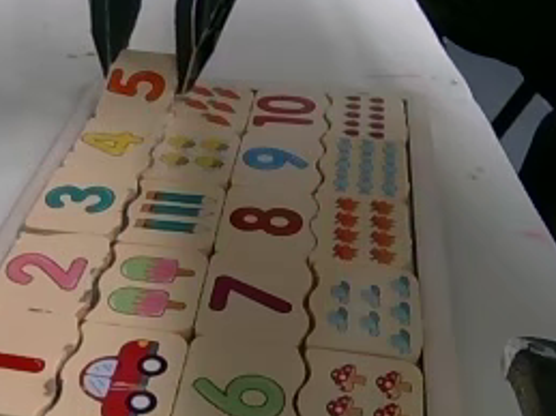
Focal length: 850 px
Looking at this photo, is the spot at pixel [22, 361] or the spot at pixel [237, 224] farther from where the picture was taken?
The spot at pixel [237, 224] is deeper.
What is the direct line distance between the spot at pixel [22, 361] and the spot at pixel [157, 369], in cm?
Best guess: 3.3 centimetres.
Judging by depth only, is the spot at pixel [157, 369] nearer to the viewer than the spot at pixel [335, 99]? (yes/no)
yes
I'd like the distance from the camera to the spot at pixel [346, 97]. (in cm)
Approximately 33.0 centimetres.
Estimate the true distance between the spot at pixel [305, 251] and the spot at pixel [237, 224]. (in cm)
Close to 2.3 centimetres.
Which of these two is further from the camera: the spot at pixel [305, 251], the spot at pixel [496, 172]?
Looks like the spot at pixel [496, 172].
